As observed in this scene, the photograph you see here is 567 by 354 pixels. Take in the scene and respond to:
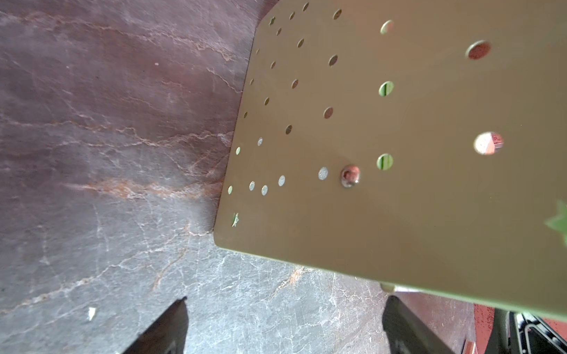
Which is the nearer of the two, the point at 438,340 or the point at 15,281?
the point at 438,340

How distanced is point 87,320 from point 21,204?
0.065 metres

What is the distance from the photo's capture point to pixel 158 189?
0.159m

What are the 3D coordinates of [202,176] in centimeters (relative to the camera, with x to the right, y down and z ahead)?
(-6.2, 0.0, 18.0)

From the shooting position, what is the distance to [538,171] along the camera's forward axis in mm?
56

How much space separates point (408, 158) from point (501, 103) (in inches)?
1.07

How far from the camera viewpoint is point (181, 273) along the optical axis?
16.3 centimetres

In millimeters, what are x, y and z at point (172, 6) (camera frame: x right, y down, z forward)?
(-84, -121, 180)

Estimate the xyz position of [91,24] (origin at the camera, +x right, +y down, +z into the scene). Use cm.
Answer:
(-11.8, -8.8, 14.5)

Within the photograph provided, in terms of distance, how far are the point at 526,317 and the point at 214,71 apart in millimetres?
329

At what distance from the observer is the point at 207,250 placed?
0.177m

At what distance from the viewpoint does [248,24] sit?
0.745 feet

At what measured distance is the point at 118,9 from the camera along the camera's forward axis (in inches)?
6.14

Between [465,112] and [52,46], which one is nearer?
[465,112]

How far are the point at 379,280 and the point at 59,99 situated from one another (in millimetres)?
180

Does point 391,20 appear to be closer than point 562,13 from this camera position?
No

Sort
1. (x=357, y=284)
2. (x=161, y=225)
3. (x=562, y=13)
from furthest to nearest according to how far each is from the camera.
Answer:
(x=357, y=284)
(x=161, y=225)
(x=562, y=13)

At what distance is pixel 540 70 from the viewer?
6.0 centimetres

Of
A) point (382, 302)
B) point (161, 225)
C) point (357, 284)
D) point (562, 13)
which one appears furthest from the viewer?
point (382, 302)

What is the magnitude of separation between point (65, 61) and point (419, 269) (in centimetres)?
19.8

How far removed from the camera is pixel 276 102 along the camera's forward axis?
0.528 ft

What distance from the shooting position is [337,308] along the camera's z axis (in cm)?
26.7
